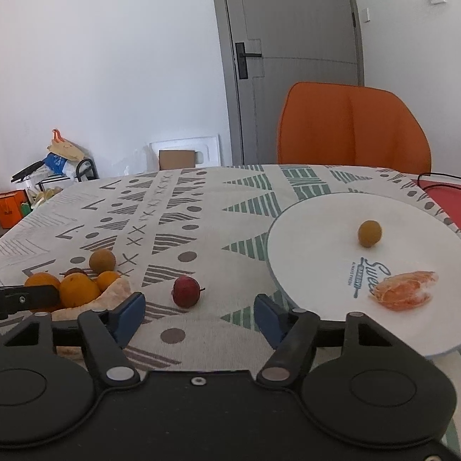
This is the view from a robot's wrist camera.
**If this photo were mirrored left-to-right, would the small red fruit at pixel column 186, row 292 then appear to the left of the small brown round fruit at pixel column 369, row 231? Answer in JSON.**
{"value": "no"}

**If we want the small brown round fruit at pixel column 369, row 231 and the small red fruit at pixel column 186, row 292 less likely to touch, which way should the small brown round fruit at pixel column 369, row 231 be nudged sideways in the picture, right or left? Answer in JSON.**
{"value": "right"}

